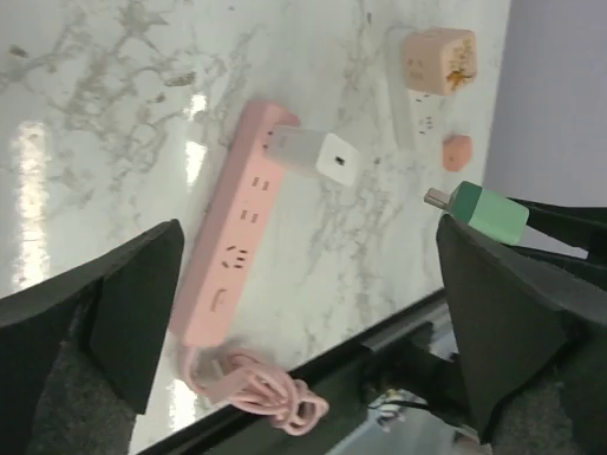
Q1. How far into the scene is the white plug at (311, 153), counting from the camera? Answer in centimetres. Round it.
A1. 35

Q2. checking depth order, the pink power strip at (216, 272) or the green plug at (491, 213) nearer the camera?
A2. green plug

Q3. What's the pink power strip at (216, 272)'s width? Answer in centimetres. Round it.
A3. 5

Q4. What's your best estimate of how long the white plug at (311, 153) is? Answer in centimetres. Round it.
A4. 7

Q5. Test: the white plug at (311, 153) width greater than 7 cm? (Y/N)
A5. N

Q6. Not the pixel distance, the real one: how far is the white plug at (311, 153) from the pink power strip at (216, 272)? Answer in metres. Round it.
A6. 0.12

